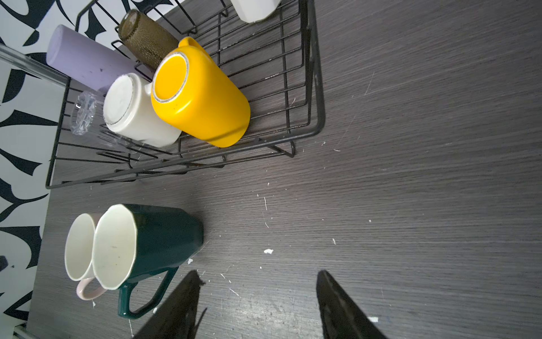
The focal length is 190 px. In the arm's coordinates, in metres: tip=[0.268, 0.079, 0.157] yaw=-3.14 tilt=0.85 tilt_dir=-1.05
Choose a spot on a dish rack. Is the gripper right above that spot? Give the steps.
Dish rack: pixel (266, 53)
Spot straight below the gripper: (318, 245)
Gap right in the picture ≈ -0.057 m
Gap up in the picture ≈ 0.266 m
Picture right, in the arm's axes = (cos(yaw), sin(yaw)) = (cos(-3.14), sin(-3.14)) = (-1.000, -0.002)
Picture up, in the arm's axes = (-sin(yaw), cos(yaw)) = (0.002, -1.000)
Move = gap right * picture right + gap up * picture up = -0.057 * (-1.000, -0.002) + 0.266 * (0.002, -1.000) = (0.058, -0.266) m
Goal = tip + move = (0.268, 0.079) + (0.058, -0.266) = (0.326, -0.187) m
Length of the move = sqrt(0.058^2 + (-0.266)^2) = 0.272 m
Lined up (within 0.02 m)? 0.272 >= 0.02, so no
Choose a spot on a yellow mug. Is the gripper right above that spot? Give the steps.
Yellow mug: pixel (198, 101)
Spot straight below the gripper: (318, 245)
Gap right in the picture ≈ -0.076 m
Gap up in the picture ≈ 0.130 m
Picture right, in the arm's axes = (cos(yaw), sin(yaw)) = (cos(-3.14), sin(-3.14)) = (-1.000, -0.002)
Picture up, in the arm's axes = (-sin(yaw), cos(yaw)) = (0.002, -1.000)
Move = gap right * picture right + gap up * picture up = -0.076 * (-1.000, -0.002) + 0.130 * (0.002, -1.000) = (0.076, -0.130) m
Goal = tip + move = (0.268, 0.079) + (0.076, -0.130) = (0.344, -0.051) m
Length of the move = sqrt(0.076^2 + (-0.130)^2) = 0.151 m
Lined up (within 0.02 m)? 0.151 >= 0.02, so no
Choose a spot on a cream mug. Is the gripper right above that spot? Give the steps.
Cream mug: pixel (80, 241)
Spot straight below the gripper: (318, 245)
Gap right in the picture ≈ -0.331 m
Gap up in the picture ≈ -0.001 m
Picture right, in the arm's axes = (cos(yaw), sin(yaw)) = (cos(-3.14), sin(-3.14)) = (-1.000, -0.002)
Picture up, in the arm's axes = (-sin(yaw), cos(yaw)) = (0.002, -1.000)
Move = gap right * picture right + gap up * picture up = -0.331 * (-1.000, -0.002) + (-0.001) * (0.002, -1.000) = (0.331, 0.002) m
Goal = tip + move = (0.268, 0.079) + (0.331, 0.002) = (0.599, 0.081) m
Length of the move = sqrt(0.331^2 + 0.002^2) = 0.331 m
Lined up (within 0.02 m)? 0.331 >= 0.02, so no
